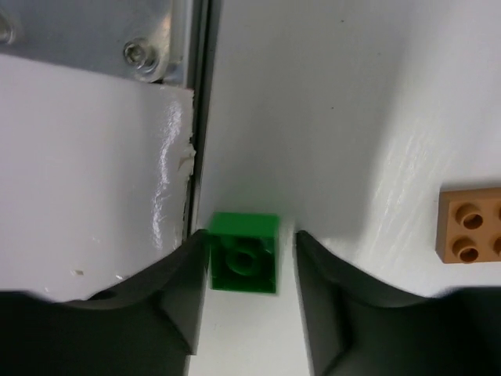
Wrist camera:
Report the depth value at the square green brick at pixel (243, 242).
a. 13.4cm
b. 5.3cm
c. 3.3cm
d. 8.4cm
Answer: a
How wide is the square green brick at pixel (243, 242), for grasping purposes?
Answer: 2.9cm
